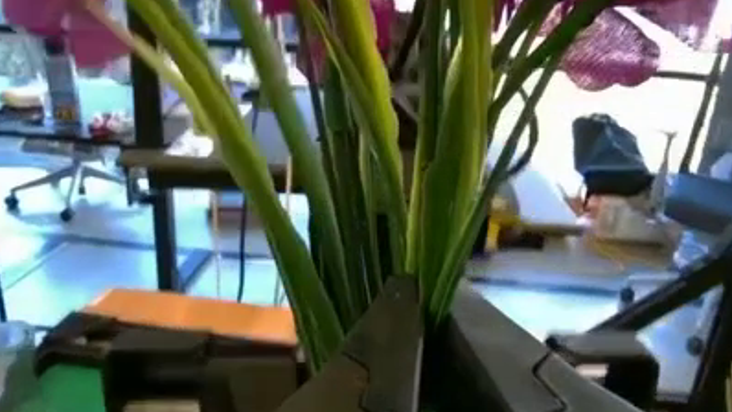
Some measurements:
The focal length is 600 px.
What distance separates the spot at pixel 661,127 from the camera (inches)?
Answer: 122.2 in
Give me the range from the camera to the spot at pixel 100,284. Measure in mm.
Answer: 2530 mm
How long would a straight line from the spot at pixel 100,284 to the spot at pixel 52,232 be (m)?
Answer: 0.626 m
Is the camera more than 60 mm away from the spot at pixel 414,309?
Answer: yes
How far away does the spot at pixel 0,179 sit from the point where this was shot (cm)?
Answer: 342.0 cm
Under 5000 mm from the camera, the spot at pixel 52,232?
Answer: yes
